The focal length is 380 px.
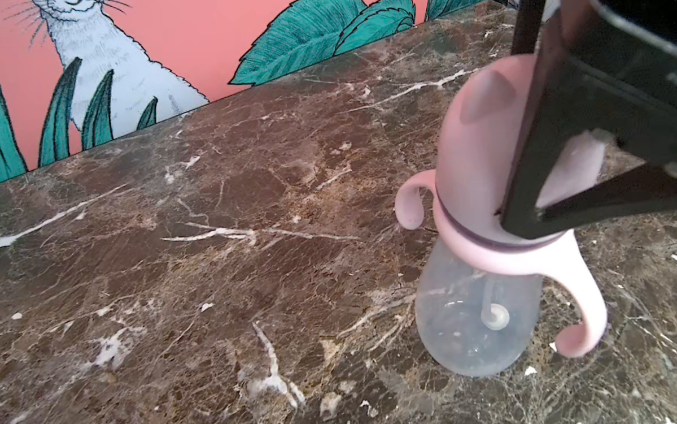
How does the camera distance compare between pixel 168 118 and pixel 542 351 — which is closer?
pixel 542 351

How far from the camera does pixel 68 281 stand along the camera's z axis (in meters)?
0.341

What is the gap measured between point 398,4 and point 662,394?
2.021 feet

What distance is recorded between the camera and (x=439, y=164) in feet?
0.517

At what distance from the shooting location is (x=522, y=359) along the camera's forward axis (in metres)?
0.246

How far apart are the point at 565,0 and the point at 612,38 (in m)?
0.018

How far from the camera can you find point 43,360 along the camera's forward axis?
296 mm

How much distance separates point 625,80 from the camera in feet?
0.214

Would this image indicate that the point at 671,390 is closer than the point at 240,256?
Yes

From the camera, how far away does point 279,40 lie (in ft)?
1.843

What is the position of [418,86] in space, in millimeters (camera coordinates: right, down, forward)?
(108, -155, 499)

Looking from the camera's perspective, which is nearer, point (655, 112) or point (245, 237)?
point (655, 112)

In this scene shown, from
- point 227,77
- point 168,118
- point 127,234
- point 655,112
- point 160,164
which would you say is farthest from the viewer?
point 227,77

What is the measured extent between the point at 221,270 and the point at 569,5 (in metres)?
0.304

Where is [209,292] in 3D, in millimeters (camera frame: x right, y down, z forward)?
(-97, 60, 318)

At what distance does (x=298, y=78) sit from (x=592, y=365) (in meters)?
0.456

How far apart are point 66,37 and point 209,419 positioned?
1.272 feet

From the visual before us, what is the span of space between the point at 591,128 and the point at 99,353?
327 mm

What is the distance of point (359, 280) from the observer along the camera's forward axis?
0.308m

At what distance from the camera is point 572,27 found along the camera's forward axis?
69 mm

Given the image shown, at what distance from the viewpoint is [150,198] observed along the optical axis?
398 millimetres

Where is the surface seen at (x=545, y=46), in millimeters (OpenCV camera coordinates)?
(48, -36, 82)

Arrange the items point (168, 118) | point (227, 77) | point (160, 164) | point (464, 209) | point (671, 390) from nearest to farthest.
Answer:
point (464, 209), point (671, 390), point (160, 164), point (168, 118), point (227, 77)
